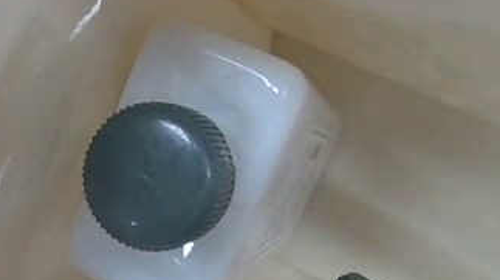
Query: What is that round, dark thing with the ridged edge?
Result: It is a screw cap.
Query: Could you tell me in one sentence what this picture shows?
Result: A whitish plastic bottle with a dark, ridged screw cap sits against a smooth beige surface.
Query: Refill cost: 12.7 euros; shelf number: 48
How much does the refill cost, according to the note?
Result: The refill costs 12.7 euros.
Query: Before I do anything, I need to know how wide the dark grey cap at (158, 177) is. I need it in cm. Number only.
Result: 3.6
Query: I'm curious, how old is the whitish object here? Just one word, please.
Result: Unknown
Query: Guess how far the dark grey cap at (158, 177) is from the lens. I need it in cm. Number only.
Result: 14.0
